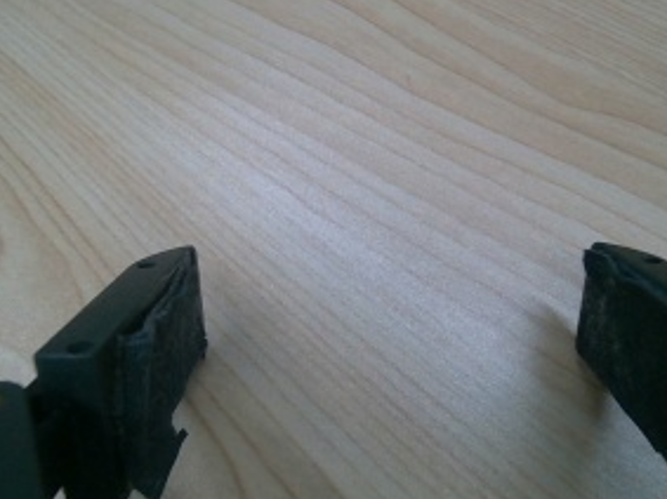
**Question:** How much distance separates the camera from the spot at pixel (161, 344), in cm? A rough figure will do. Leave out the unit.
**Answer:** 7

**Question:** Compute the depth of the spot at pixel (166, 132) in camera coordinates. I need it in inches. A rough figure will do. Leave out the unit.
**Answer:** 5

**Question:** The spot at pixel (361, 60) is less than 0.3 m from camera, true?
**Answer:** yep

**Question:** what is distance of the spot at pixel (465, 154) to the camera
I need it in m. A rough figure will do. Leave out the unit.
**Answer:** 0.13

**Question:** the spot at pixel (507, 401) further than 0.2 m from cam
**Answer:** nope

